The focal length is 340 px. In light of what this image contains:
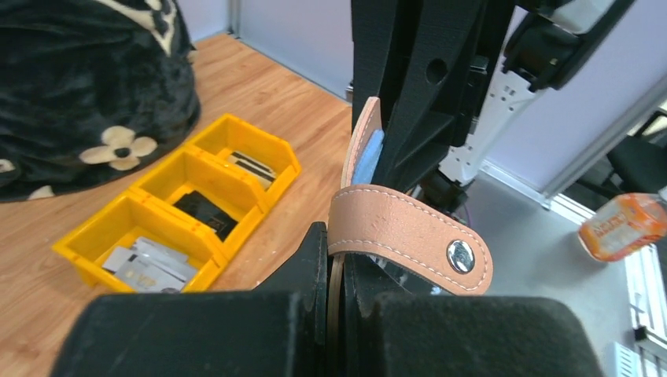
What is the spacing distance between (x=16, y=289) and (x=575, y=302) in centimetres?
93.4

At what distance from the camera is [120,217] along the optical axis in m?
0.497

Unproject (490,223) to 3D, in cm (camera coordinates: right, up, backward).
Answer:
(33.8, -7.0, -75.7)

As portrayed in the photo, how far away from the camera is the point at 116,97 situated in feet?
1.645

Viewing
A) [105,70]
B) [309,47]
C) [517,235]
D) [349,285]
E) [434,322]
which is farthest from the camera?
[309,47]

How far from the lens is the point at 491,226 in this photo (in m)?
0.751

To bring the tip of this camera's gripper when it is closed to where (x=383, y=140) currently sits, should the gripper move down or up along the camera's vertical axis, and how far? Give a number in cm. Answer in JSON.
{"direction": "up", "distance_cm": 4.1}

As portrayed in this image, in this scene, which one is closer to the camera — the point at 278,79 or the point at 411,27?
the point at 411,27

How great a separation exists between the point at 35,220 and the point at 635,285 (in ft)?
3.786

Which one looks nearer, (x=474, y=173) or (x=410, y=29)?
(x=410, y=29)

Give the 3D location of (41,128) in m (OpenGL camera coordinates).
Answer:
(-0.423, 0.090, -0.476)

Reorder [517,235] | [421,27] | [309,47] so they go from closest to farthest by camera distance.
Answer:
[421,27] → [517,235] → [309,47]

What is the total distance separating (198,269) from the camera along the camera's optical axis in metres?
0.521

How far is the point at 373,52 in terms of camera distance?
14.3cm

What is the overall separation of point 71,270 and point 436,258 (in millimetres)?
571

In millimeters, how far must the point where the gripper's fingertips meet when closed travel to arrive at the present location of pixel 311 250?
40

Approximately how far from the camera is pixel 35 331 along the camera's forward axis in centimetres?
42.5

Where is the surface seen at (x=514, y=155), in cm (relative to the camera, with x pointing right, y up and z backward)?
(44.2, 9.4, -85.5)

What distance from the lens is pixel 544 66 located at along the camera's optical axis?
0.435 metres

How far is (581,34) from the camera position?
398mm

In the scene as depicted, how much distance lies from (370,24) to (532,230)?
0.785m

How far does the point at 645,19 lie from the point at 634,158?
67.72 inches

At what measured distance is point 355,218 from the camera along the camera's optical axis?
101 mm

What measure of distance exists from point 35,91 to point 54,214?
19.0cm

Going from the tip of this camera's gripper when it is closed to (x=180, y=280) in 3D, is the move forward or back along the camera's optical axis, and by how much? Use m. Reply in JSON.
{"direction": "forward", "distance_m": 0.349}

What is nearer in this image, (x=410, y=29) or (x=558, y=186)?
(x=410, y=29)

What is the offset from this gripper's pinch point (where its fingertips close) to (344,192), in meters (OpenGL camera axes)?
(0.002, 0.018, 0.040)
